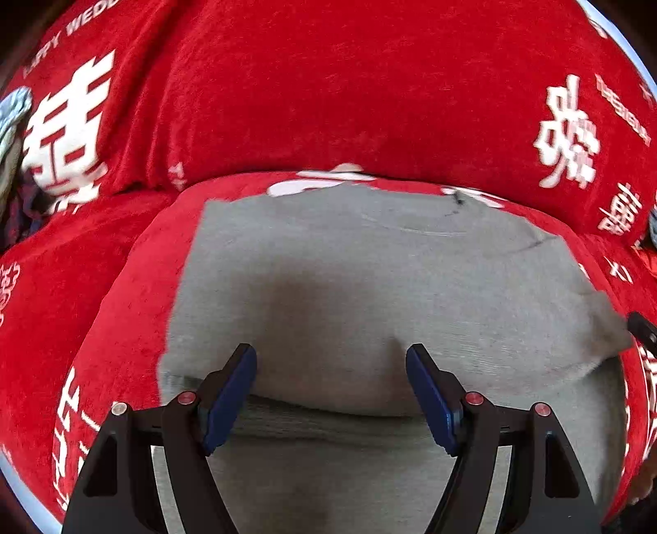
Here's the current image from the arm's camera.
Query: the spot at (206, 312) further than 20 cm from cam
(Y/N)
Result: N
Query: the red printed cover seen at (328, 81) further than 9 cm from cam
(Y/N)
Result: Y
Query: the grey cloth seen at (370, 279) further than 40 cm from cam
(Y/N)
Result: N
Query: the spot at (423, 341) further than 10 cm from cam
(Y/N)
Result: Y
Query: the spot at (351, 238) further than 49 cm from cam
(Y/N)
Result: N
